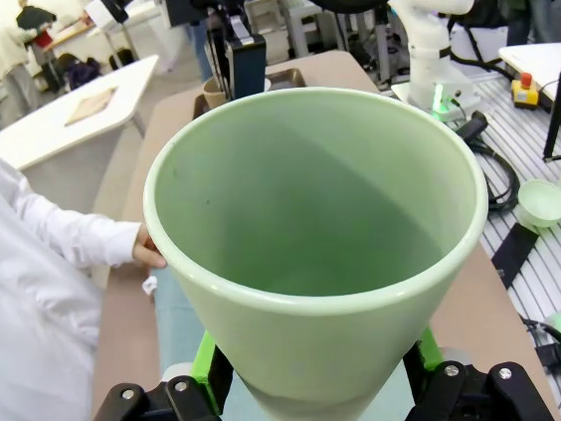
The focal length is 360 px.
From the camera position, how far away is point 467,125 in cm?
80.4

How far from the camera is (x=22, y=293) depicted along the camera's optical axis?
0.406 m

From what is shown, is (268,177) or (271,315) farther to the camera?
(268,177)

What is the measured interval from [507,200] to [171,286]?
0.681 meters

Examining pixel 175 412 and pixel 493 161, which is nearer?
pixel 175 412

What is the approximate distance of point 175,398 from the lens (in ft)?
0.302

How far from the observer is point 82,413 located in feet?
1.320

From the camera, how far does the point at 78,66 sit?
314.1 centimetres

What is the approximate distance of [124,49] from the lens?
3677 millimetres

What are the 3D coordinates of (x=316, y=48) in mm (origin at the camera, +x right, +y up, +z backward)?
(289, 1345, -2767)

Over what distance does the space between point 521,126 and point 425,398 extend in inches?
40.53

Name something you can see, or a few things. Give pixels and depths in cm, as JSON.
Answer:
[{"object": "pale green tumbler", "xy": [314, 252], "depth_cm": 15.4}]

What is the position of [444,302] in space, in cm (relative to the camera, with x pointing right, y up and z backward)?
(21.0, -11.7, -41.9)

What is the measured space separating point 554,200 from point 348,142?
0.711 metres

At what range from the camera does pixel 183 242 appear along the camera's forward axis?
10.3 centimetres

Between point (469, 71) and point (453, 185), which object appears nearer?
point (453, 185)

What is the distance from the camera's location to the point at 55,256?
1.664ft

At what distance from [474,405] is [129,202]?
0.722 meters
